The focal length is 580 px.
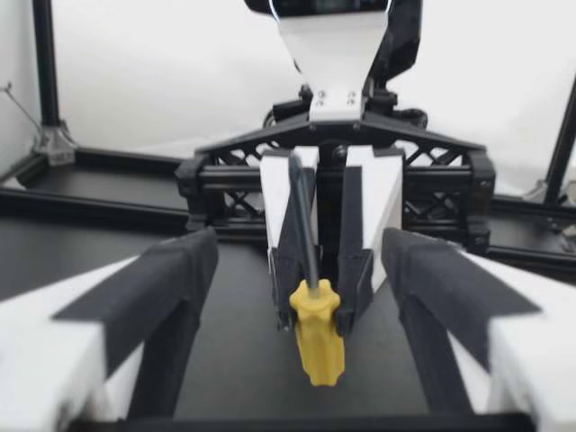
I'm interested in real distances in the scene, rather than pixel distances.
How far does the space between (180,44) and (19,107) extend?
244 mm

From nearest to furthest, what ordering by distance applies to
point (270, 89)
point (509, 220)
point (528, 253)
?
1. point (528, 253)
2. point (509, 220)
3. point (270, 89)

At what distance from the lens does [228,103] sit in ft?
3.004

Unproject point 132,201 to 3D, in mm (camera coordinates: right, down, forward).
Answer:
(-225, -16, 746)

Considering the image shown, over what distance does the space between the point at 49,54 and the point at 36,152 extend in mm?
140

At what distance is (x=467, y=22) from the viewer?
0.822 metres

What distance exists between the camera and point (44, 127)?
2.713 ft

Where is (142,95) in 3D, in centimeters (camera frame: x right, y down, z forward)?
(-25.1, -18.1, 88.2)

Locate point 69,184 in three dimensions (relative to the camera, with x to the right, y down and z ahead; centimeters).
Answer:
(-31.8, -3.9, 77.4)

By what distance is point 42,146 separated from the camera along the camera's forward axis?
82.7 cm

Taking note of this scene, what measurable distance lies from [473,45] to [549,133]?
0.174 metres

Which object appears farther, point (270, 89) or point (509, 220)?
point (270, 89)

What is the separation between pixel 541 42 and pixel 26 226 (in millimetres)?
717

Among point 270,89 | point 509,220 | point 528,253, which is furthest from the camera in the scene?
point 270,89

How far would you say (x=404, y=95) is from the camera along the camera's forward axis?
0.886 metres

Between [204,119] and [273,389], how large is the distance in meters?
0.559

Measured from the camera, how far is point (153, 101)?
88.9 cm

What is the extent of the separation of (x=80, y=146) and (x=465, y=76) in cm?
58.4

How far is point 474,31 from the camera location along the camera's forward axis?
0.825 metres

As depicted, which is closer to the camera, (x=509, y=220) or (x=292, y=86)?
(x=509, y=220)

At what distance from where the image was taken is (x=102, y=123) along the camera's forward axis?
34.85 inches

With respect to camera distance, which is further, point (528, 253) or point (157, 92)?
point (157, 92)

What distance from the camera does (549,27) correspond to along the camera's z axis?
2.618 ft
